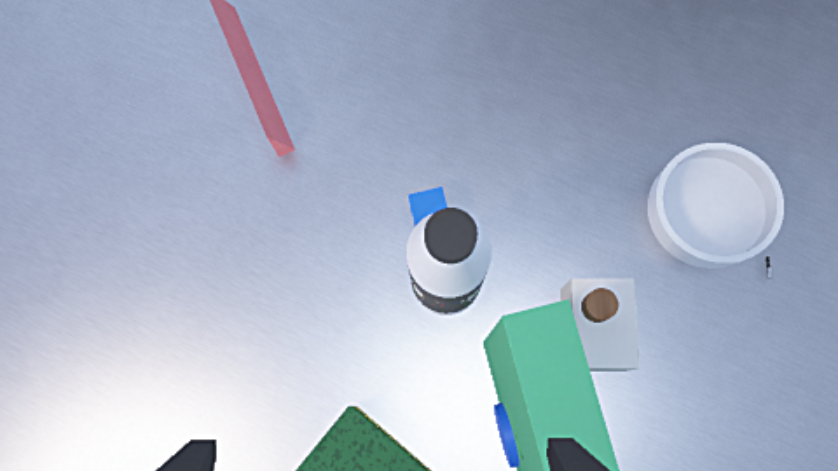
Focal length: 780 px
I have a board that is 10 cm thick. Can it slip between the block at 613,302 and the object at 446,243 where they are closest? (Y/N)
N
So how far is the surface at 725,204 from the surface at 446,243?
28 cm
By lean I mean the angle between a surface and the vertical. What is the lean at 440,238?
90 deg
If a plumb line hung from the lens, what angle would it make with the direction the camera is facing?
13 deg
